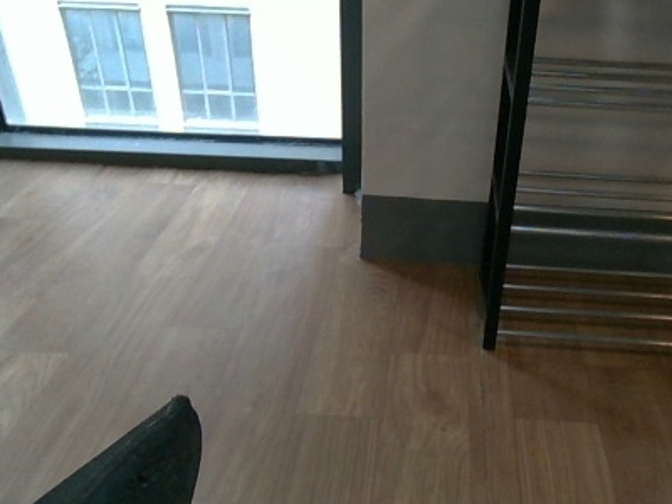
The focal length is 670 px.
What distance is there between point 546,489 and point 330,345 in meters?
0.350

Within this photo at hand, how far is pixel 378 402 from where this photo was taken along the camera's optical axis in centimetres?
80.9

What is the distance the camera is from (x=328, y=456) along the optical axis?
0.741 metres

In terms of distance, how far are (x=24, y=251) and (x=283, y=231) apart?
0.436 metres

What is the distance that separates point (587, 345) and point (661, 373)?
0.336 ft

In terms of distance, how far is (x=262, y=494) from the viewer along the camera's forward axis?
701mm

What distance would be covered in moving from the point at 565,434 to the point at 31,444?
0.611 meters

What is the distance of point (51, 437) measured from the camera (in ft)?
2.606

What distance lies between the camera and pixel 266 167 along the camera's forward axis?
1.518m

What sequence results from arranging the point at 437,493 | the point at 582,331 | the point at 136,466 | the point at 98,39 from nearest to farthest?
the point at 136,466 → the point at 437,493 → the point at 582,331 → the point at 98,39

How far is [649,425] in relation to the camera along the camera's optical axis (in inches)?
29.59

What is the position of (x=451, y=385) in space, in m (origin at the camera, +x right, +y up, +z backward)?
(0.146, -0.168, -0.830)

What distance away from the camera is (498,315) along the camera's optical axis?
898mm

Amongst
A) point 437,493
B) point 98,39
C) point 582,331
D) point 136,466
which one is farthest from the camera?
point 98,39

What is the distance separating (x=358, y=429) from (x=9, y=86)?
1.343 metres

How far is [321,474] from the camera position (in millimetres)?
719

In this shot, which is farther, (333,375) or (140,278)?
(140,278)

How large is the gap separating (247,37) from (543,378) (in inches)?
42.16

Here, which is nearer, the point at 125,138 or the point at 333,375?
the point at 333,375

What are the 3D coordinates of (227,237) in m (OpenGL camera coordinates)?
(-0.187, 0.024, -1.206)

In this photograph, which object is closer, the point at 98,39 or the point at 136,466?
the point at 136,466

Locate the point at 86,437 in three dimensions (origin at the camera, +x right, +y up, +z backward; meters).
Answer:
(-0.284, -0.213, -0.790)

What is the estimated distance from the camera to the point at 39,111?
5.680 ft
